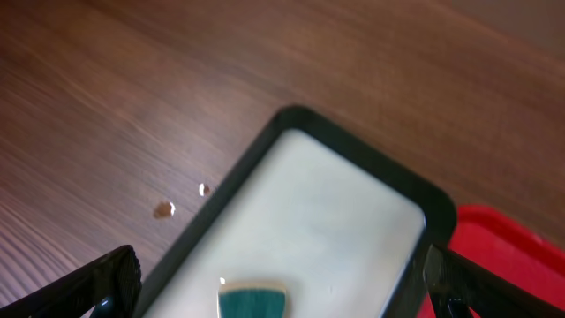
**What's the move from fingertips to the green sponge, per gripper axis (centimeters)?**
left 2.9, then down 14.4, then forward 9.7

